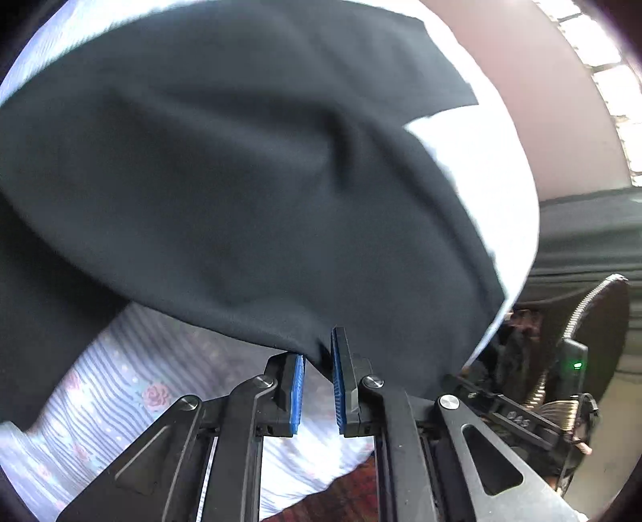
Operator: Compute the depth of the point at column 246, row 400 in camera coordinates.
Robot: About 6.6 cm.
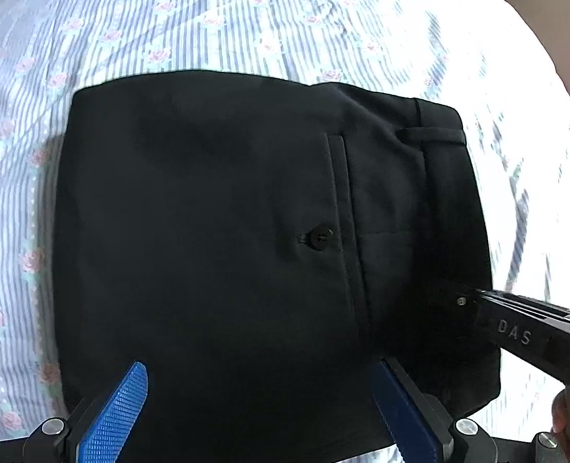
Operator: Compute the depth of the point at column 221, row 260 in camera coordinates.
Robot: About 19.8 cm.
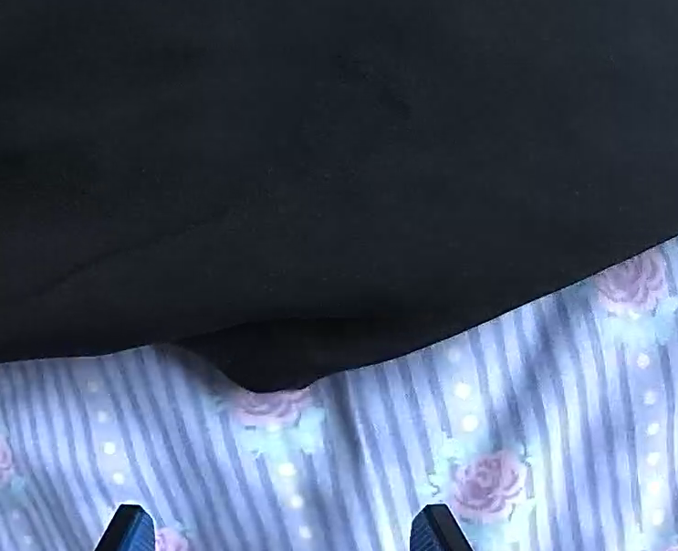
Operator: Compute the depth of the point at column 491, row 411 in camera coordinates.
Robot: About 14.3 cm.
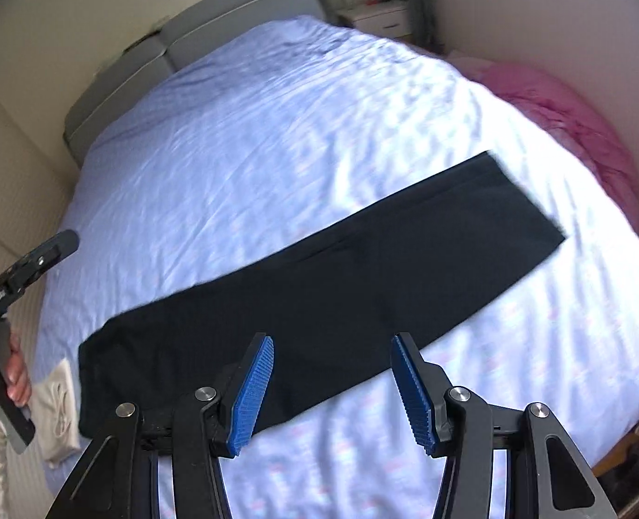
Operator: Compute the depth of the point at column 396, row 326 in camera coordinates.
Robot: About 32.4 cm.
